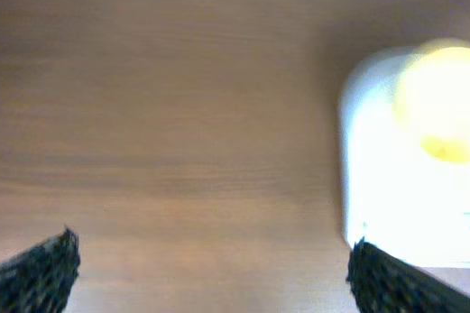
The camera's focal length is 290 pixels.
the bright yellow scoop along-axis offset from the jaw tips = 234 mm
the bright yellow scoop lateral side vs the fingertips = Right
